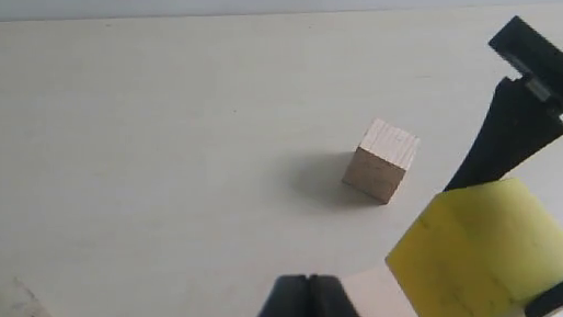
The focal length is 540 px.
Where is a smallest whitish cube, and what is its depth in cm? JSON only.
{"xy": [386, 153], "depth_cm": 47.9}
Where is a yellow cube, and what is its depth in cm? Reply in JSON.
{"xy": [485, 248], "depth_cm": 24.3}
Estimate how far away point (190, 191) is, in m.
0.46
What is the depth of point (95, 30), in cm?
57.8
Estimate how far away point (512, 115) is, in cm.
26.1
